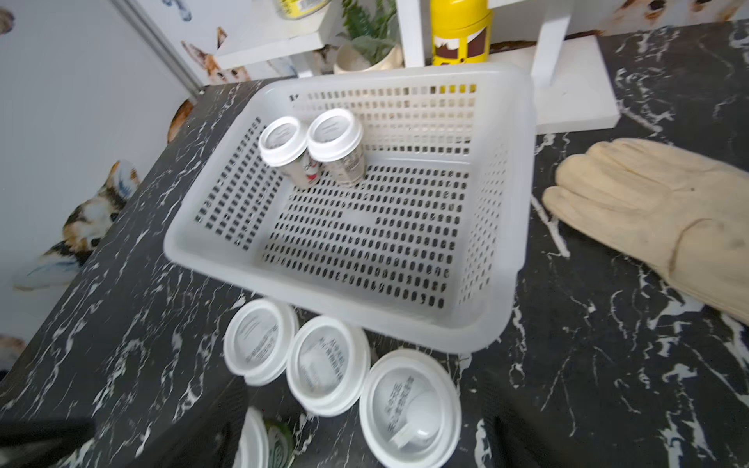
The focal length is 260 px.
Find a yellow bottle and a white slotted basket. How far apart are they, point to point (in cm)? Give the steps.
Yellow bottle: pixel (461, 18), depth ~ 30.2 cm
White slotted basket: pixel (399, 254), depth ~ 31.2 cm
Gap across the image ~ 26.4 cm
Depth gap = 31.2 - 30.2 = 1.0 cm
Straight-line distance = sqrt(gap across the image**2 + depth gap**2) = sqrt(26.4**2 + 1.0**2) = 26.4 cm
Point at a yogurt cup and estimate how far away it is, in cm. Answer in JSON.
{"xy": [284, 155], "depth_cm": 33.4}
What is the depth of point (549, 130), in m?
0.33
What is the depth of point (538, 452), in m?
0.07
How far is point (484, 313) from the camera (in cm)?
16.9
